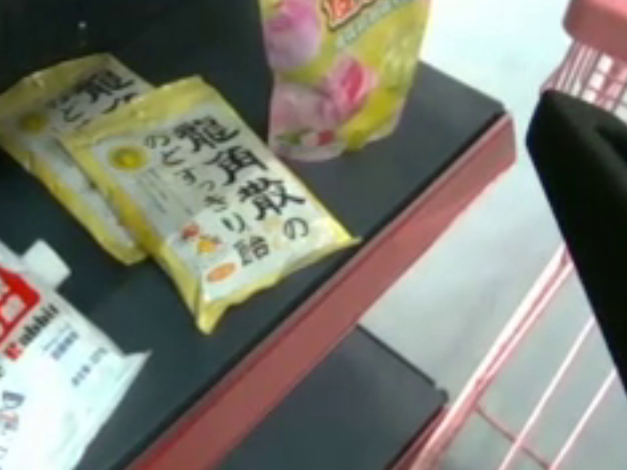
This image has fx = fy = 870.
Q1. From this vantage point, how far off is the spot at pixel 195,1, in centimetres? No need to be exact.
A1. About 78 cm.

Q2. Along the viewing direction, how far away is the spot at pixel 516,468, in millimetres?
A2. I'd say 1039 mm.

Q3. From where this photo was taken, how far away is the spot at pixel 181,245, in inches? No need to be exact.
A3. Depth: 23 in.

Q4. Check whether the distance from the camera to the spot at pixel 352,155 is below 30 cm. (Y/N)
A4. N

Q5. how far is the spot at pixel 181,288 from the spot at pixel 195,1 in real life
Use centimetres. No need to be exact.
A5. The distance is about 33 cm.

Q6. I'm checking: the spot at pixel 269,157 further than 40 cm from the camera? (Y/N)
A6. Y

